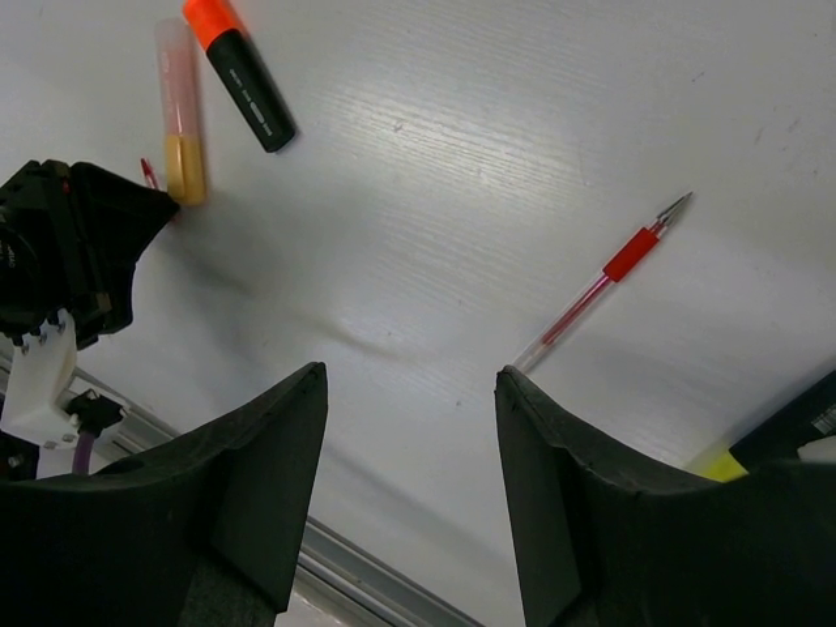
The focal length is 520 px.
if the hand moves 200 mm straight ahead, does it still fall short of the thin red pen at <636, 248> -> nope
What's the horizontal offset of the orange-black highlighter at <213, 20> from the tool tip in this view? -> 128 mm left
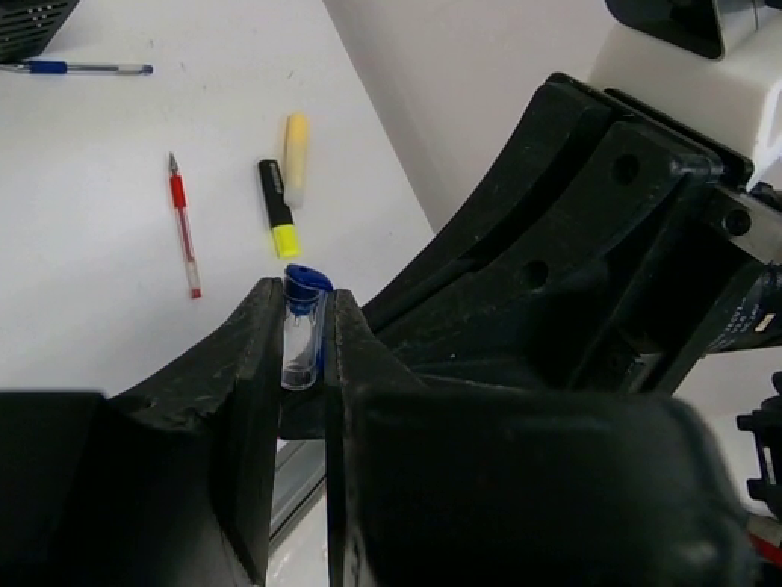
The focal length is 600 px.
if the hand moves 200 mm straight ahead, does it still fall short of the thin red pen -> yep
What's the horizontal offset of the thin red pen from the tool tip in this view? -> 133 mm left
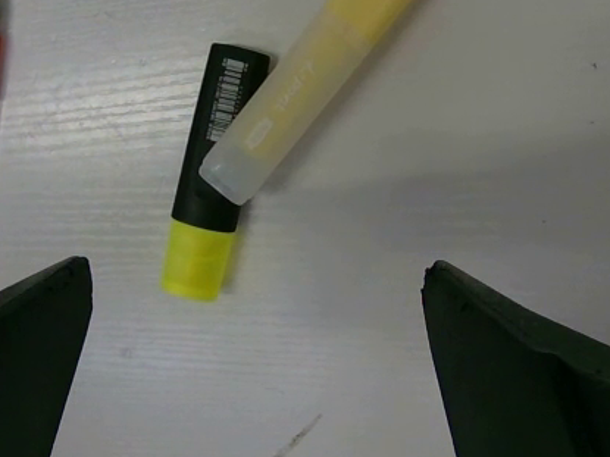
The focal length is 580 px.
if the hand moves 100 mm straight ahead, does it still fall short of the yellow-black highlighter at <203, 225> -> nope
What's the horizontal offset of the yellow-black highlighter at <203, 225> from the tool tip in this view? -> 24 mm left
